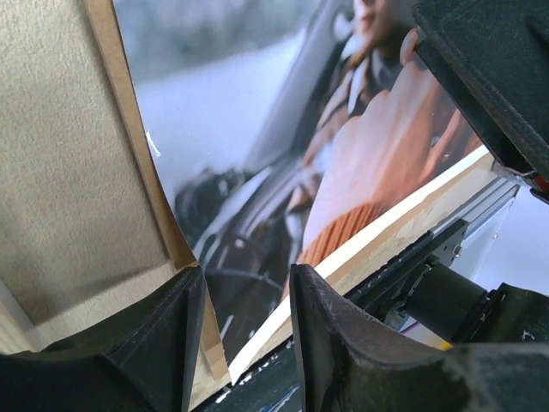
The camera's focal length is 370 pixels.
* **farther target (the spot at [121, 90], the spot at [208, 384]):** The spot at [208, 384]
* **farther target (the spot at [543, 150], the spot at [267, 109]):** The spot at [267, 109]
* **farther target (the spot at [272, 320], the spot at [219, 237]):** The spot at [272, 320]
